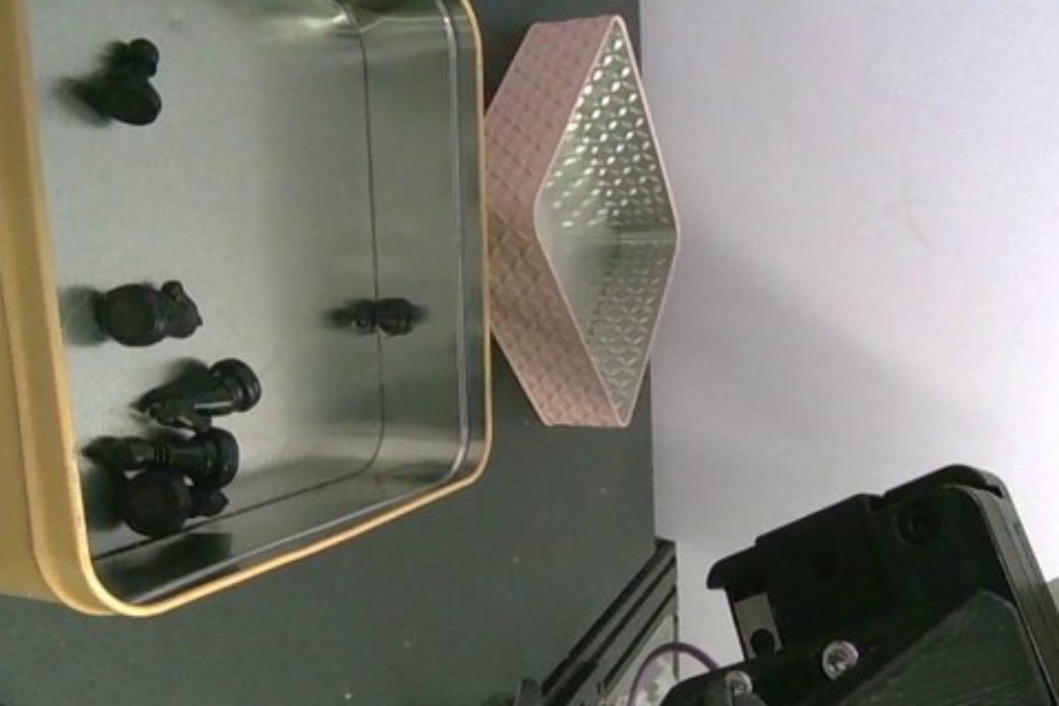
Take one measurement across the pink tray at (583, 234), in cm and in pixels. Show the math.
Actual size: about 22.4 cm
Edges: (581, 18), (581, 426)
Apparent size = 426 - 18 = 408 px
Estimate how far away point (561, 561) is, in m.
0.56
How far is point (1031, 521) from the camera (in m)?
0.69
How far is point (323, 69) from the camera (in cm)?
31.8
